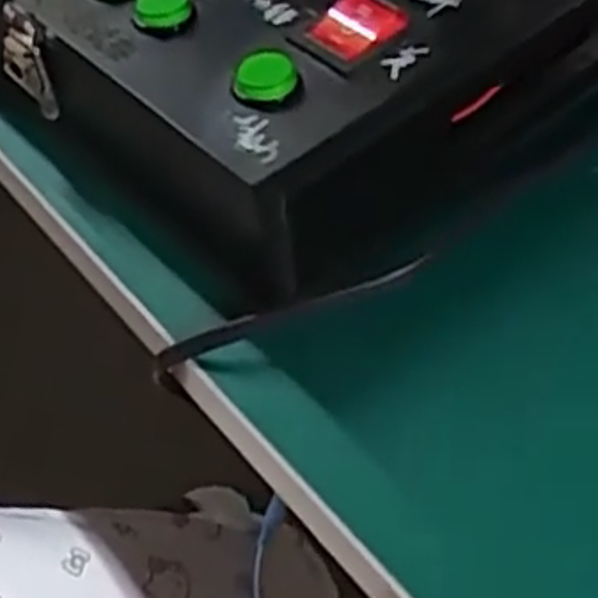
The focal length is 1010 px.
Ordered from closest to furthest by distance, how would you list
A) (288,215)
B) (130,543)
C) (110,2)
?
(288,215) → (110,2) → (130,543)

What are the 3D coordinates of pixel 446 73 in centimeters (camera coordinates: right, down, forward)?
(4.0, -6.2, 27.3)

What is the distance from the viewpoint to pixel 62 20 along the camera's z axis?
0.961 feet

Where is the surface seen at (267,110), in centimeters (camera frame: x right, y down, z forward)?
(-0.8, -4.7, 25.3)

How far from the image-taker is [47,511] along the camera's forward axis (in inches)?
20.52

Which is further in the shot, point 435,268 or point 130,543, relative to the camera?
point 130,543

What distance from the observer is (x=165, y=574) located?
50.8 cm

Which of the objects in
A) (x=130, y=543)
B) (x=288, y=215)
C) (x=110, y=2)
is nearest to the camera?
(x=288, y=215)

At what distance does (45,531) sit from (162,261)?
25.1 cm

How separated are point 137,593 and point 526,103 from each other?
0.31 meters

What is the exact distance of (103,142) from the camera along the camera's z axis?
0.32 m

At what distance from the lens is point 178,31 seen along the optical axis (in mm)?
283

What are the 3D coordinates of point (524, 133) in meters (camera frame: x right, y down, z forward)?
(0.071, -0.052, 0.315)

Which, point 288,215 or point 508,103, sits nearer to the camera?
point 288,215

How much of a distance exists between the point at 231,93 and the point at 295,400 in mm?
81

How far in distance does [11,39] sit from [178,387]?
0.12 m

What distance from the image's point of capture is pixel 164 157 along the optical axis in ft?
0.97

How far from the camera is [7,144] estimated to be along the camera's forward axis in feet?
1.10

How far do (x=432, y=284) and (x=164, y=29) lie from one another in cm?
10.3

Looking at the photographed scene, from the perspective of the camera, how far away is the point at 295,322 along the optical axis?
26.9cm

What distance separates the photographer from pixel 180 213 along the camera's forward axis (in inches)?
11.59

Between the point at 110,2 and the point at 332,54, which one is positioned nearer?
the point at 332,54
